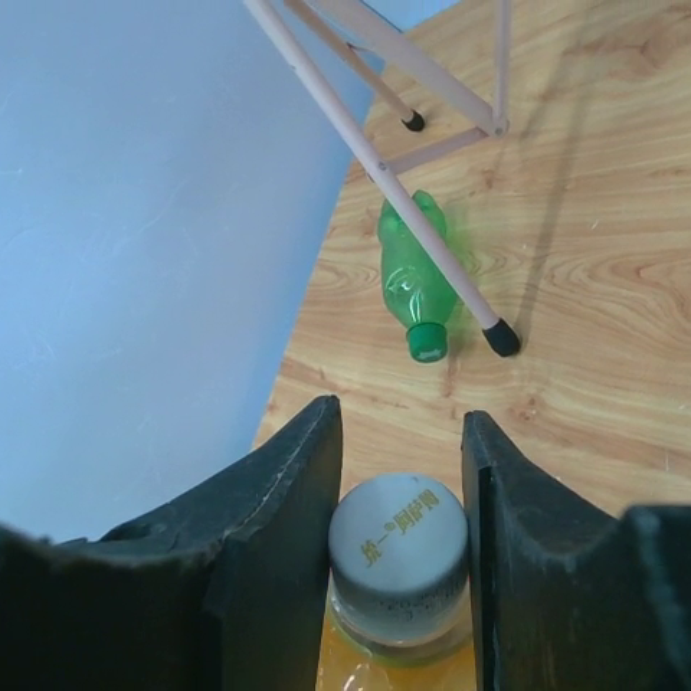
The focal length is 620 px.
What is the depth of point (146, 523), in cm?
7.7
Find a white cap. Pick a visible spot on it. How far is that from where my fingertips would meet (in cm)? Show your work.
Where the fingertips would meet: at (402, 417), depth ≈ 14.9 cm
White cap: at (396, 536), depth ≈ 12.3 cm
Ahead = object depth − fingertip depth = 12.3 − 14.9 = -2.6 cm
Right of the fingertips ≈ 0.0 cm
Down from the fingertips ≈ 2.1 cm
Straight-line distance = √(ahead² + right² + down²) = √((-2.6)² + 0.0² + 2.1²) = 3.3 cm
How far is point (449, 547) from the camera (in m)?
0.122
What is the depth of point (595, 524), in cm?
7.7
